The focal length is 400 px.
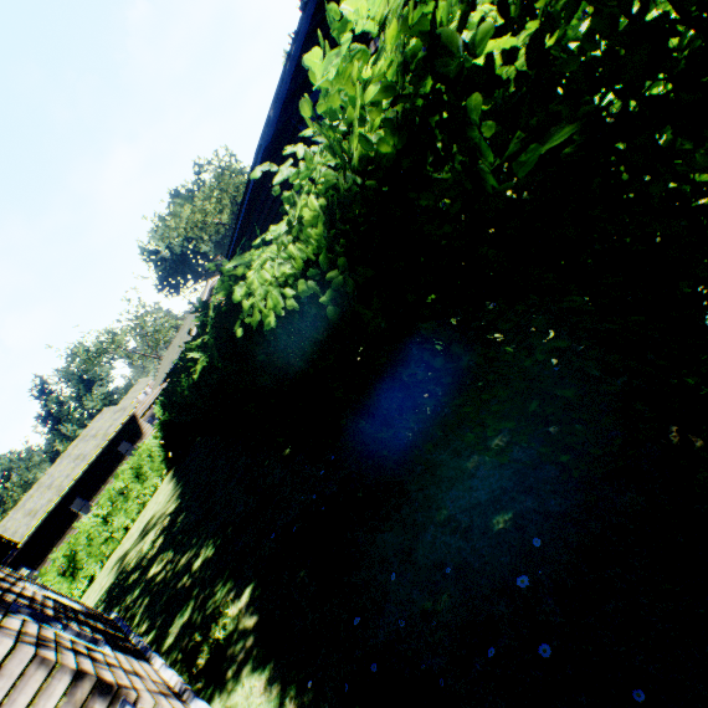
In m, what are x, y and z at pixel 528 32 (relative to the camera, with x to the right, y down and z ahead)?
(0.61, -1.12, 1.41)

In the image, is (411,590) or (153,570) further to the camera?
(153,570)

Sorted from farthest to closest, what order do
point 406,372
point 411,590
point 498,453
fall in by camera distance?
point 411,590 → point 406,372 → point 498,453

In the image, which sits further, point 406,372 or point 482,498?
point 482,498

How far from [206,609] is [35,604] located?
3114mm

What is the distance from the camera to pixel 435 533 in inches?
153

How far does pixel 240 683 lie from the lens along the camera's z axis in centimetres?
482

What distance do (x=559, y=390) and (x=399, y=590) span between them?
111 inches

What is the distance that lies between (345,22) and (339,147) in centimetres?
42

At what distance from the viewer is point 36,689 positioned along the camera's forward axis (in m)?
3.91

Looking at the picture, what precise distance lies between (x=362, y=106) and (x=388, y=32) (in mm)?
252

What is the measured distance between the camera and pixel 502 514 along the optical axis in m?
3.42

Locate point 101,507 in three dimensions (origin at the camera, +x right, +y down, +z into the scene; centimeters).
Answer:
(-1378, 839, 2140)

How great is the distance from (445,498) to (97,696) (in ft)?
13.9

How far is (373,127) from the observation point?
174cm

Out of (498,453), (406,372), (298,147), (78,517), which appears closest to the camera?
(298,147)

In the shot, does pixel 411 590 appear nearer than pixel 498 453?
No

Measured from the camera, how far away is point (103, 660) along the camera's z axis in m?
5.20

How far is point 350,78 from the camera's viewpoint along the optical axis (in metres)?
1.45

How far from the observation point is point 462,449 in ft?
14.3

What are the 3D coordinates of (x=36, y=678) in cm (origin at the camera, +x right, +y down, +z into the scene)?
(-320, 328, 394)

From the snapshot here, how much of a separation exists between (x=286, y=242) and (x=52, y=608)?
9.45 meters

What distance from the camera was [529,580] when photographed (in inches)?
113
